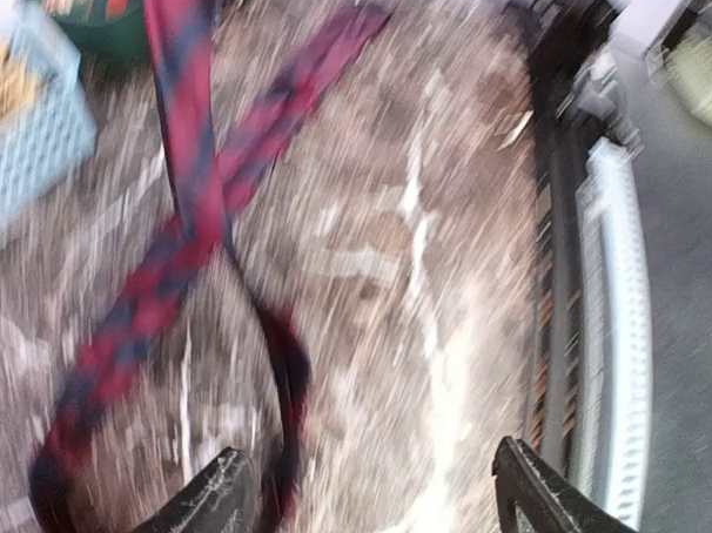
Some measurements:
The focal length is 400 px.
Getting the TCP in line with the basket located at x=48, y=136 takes 0.270m left and 0.072m up.
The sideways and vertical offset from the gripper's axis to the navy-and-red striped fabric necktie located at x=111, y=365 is 0.177m left and 0.077m down.
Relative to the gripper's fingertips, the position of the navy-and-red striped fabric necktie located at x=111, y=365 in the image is higher.
